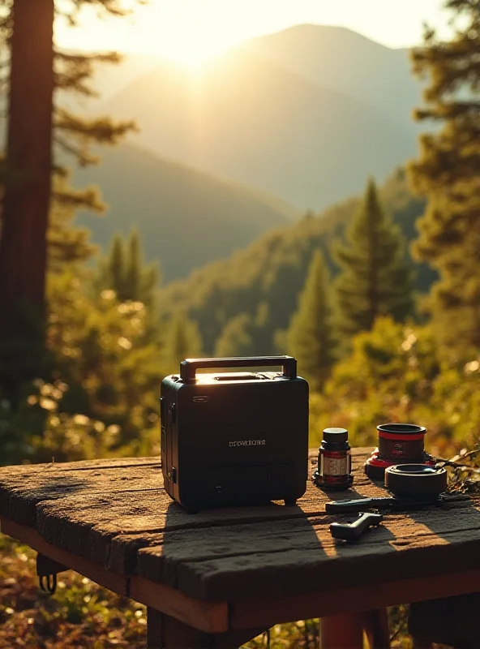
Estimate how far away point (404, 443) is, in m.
3.76
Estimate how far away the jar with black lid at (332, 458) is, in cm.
355.9
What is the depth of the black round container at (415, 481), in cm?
326.8
